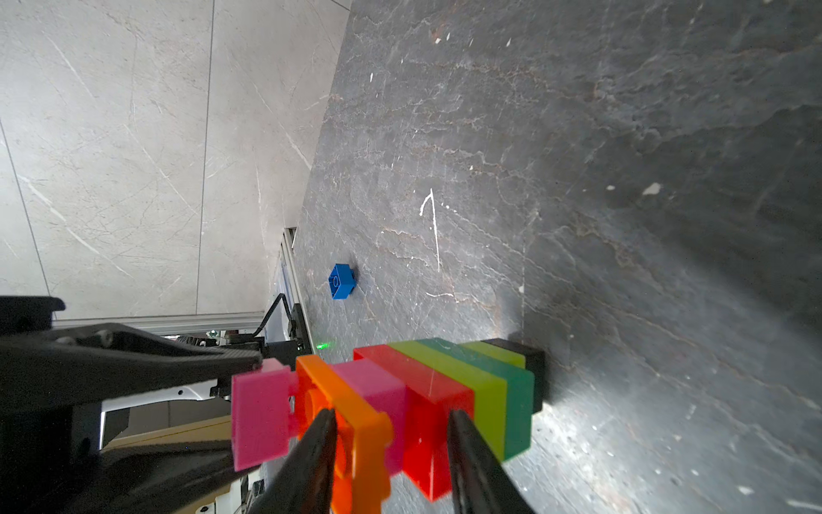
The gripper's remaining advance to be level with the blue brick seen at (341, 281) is 24.7 cm.
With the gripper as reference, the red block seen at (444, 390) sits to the right.
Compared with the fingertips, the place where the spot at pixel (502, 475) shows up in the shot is lower.
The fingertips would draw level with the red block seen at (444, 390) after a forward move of 2.0 cm.
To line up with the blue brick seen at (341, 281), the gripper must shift left.
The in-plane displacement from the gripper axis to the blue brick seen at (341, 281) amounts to 7.2 cm left and 9.8 cm down.
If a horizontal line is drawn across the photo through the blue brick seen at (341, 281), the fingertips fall below it.
